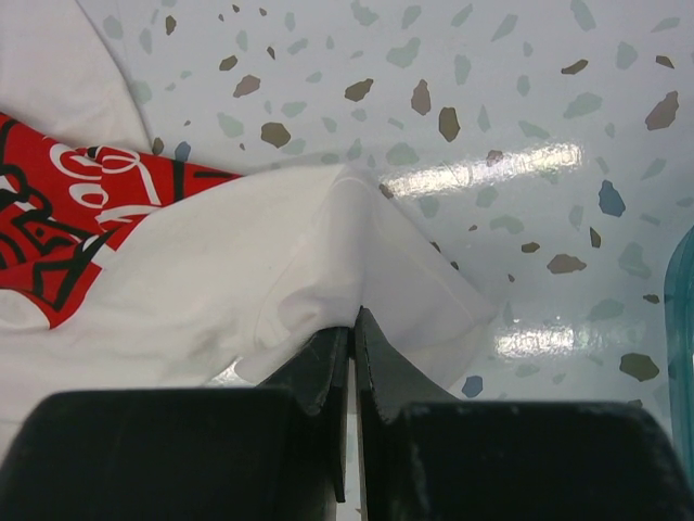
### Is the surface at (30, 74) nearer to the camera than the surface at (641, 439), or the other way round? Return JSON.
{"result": "surface at (641, 439)"}

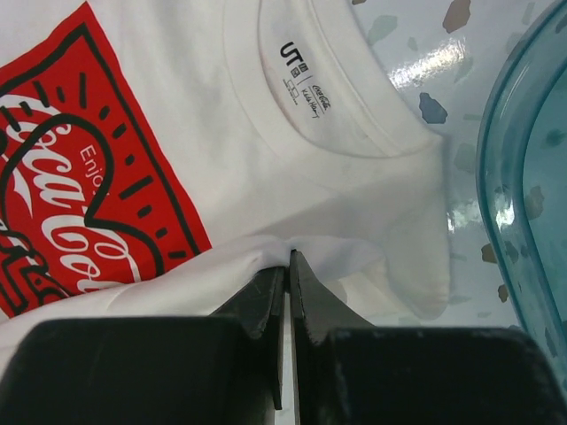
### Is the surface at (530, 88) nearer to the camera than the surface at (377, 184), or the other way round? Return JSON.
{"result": "surface at (530, 88)"}

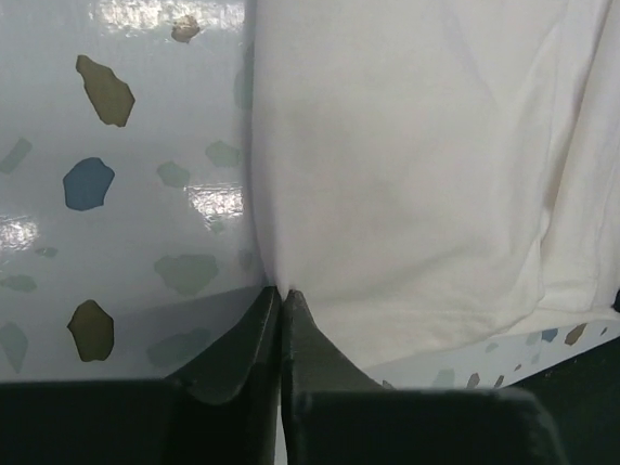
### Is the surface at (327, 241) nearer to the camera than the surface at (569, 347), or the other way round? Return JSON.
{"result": "surface at (327, 241)"}

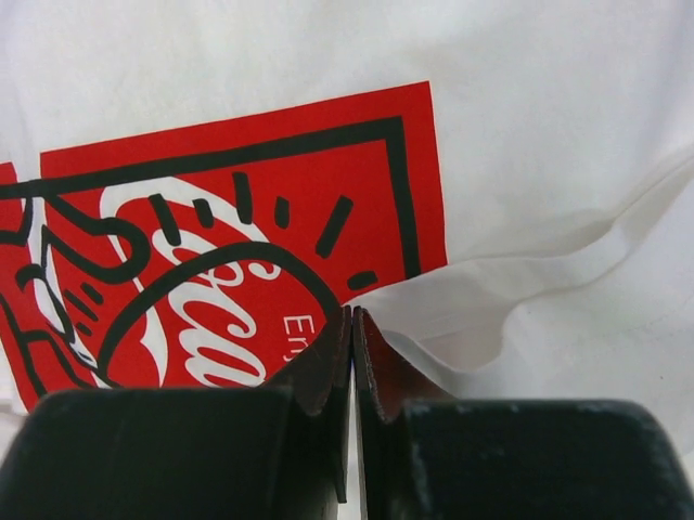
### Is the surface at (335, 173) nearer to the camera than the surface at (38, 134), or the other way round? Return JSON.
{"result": "surface at (335, 173)"}

